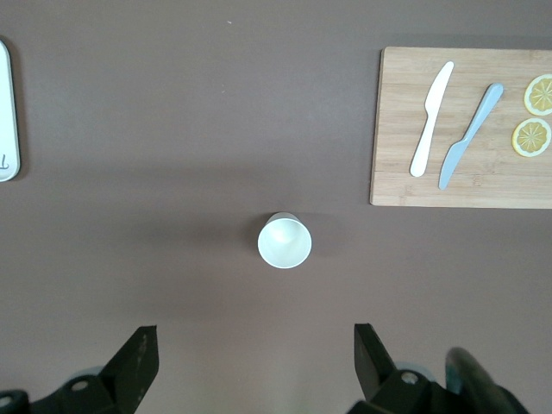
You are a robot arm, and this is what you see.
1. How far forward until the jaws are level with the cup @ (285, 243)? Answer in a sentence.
Along where the gripper points, the separation between its tips and the cup @ (285, 243) is 0.383 metres.
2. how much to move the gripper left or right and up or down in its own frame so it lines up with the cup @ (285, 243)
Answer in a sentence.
In the gripper's frame, pointing the fingers straight at the cup @ (285, 243) calls for a shift of 0.026 metres right and 0.043 metres down.
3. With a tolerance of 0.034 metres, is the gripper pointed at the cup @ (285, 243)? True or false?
False
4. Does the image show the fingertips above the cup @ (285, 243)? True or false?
False.
